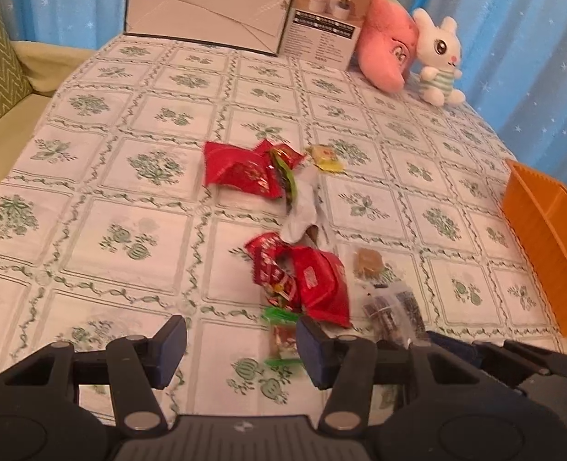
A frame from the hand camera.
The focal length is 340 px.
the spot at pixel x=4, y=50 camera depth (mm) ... 687
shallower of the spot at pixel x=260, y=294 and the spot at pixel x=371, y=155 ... spot at pixel x=260, y=294
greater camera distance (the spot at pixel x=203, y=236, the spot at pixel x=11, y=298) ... spot at pixel x=203, y=236
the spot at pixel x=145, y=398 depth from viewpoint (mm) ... 63
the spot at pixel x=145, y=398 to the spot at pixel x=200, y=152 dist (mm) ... 281
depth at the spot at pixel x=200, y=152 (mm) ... 316
